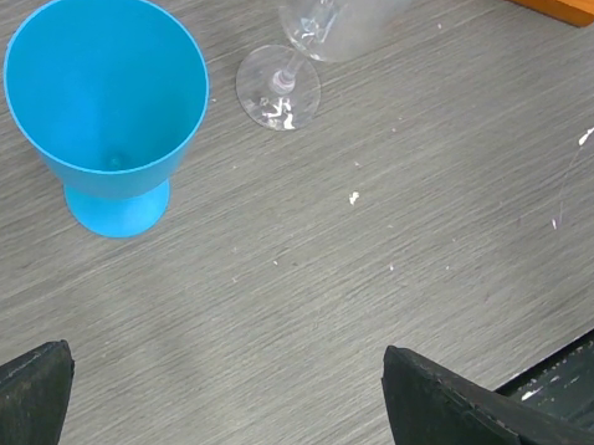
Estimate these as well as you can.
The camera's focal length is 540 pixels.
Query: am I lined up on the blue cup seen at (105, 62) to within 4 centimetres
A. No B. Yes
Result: A
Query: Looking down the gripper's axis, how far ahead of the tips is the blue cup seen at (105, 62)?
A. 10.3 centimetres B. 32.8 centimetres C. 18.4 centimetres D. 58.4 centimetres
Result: C
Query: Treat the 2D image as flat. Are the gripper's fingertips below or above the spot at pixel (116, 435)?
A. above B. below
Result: A
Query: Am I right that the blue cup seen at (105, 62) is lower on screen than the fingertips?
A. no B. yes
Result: A
